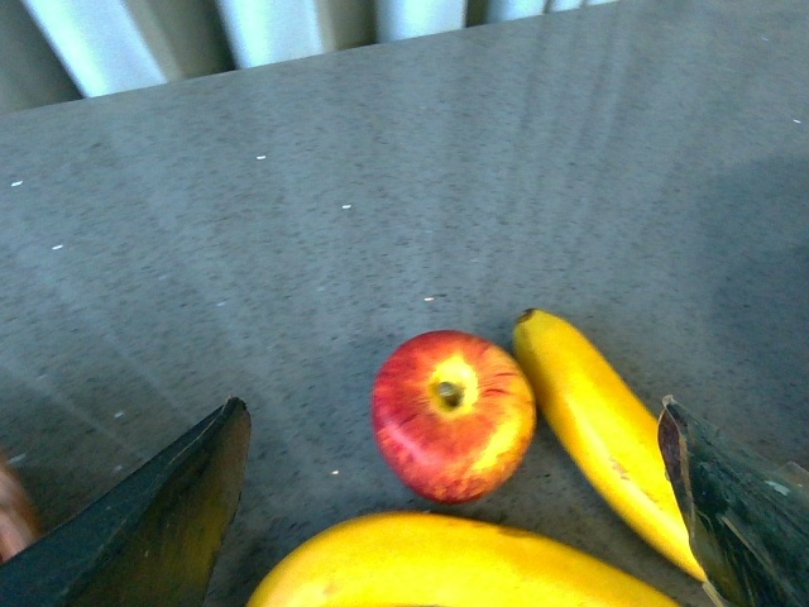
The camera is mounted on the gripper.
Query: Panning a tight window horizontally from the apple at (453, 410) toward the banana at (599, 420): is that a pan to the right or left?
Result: Right
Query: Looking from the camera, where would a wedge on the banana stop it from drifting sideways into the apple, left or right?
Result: Left
